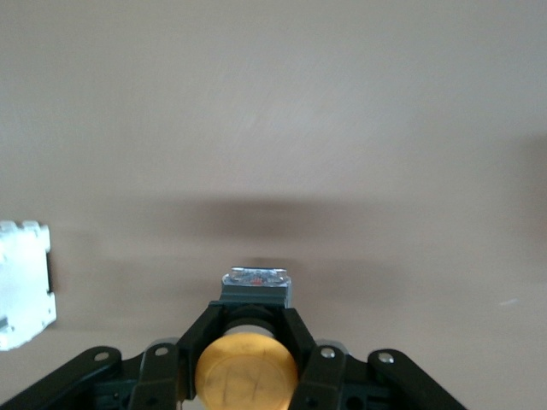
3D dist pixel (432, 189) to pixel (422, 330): 11.1cm
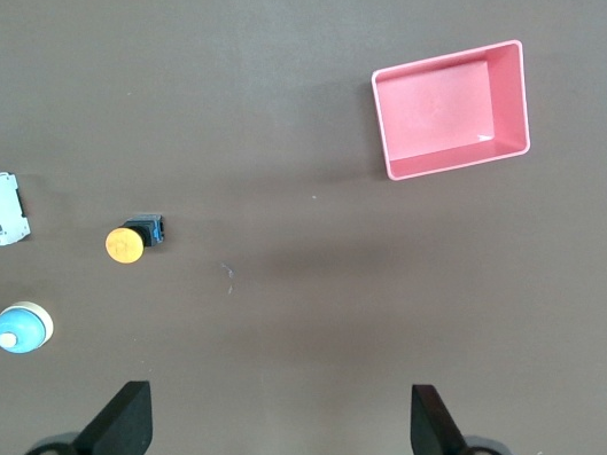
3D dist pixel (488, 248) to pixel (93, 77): 50.4cm
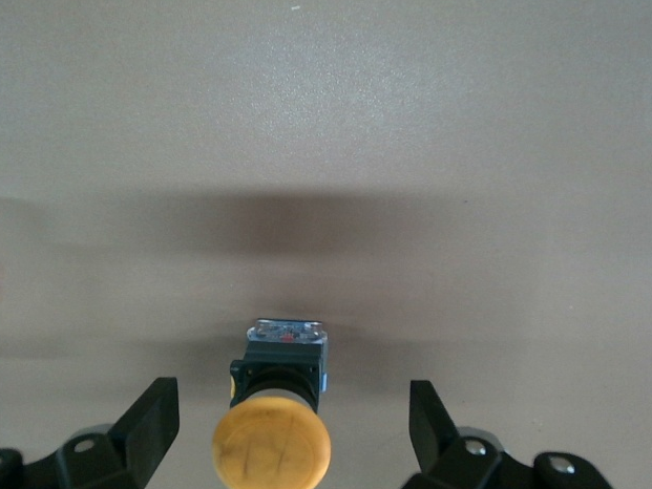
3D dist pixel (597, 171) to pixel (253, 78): 16.4cm
